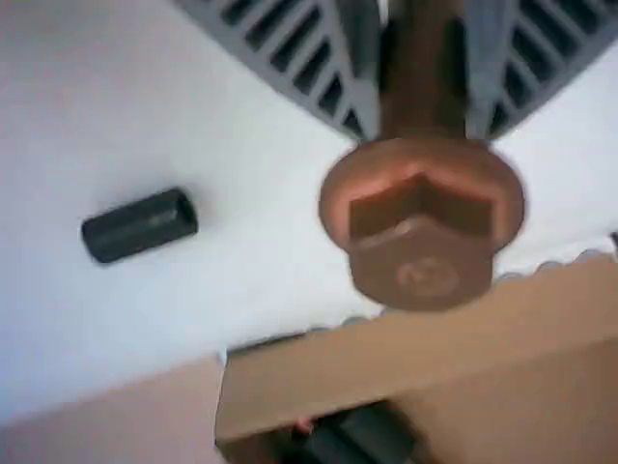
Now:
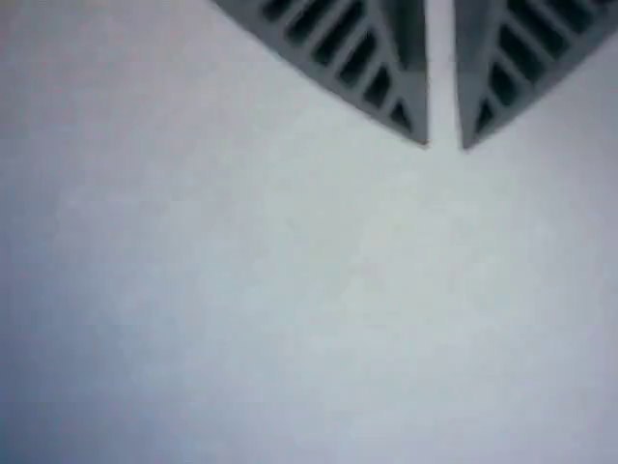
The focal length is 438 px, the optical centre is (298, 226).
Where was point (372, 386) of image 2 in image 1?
out of view
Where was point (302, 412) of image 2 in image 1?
out of view
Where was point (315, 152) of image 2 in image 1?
[237, 303]
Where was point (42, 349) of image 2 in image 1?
out of view
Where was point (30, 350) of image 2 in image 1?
out of view
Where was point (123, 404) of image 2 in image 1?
out of view
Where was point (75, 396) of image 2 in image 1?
out of view
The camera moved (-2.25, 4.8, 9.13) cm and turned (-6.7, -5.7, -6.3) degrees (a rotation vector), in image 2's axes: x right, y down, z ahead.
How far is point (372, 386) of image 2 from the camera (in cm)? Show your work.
Same point in image 1: out of view, so can't triangulate
Depth by eye ≈ 16.2 cm
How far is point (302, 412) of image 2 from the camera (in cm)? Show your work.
Same point in image 1: out of view, so can't triangulate
Depth by eye ≈ 15.8 cm
